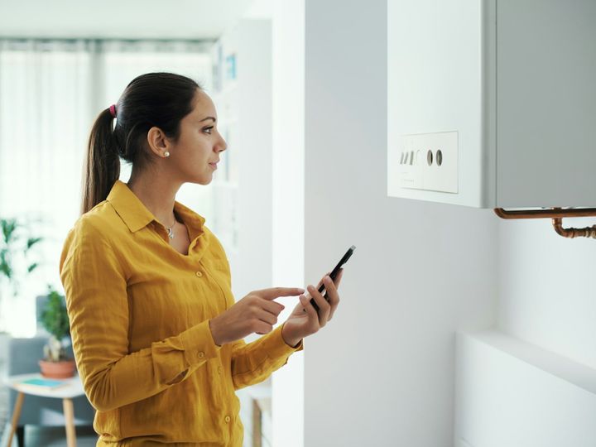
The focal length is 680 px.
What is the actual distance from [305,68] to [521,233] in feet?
2.54

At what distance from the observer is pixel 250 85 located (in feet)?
12.5

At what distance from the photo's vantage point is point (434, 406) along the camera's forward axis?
2.11 m

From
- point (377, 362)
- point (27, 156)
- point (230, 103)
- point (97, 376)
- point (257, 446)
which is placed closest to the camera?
point (97, 376)

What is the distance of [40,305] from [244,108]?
163 centimetres

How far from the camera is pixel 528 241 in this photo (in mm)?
1893

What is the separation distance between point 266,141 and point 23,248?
247 centimetres

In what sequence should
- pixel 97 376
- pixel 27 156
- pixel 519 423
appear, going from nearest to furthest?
pixel 97 376 < pixel 519 423 < pixel 27 156

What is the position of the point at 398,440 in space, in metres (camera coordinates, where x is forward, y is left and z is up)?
(2.10, -0.31, -0.67)

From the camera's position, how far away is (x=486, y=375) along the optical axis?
74.8 inches

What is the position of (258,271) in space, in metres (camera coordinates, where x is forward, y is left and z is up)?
(3.83, 0.22, -0.27)

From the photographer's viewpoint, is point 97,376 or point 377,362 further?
point 377,362

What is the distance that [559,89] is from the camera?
107cm

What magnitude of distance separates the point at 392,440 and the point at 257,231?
1.94 metres

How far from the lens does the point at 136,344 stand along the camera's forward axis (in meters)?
1.23

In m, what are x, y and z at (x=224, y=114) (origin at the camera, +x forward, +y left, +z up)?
(4.58, 0.49, 0.73)

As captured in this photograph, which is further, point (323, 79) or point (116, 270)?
point (323, 79)

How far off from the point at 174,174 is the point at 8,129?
4.57 metres

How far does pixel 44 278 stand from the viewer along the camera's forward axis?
5520mm

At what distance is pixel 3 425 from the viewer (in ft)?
13.1

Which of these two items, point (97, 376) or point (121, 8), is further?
point (121, 8)

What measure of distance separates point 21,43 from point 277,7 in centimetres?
377

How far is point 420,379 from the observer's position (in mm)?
2094
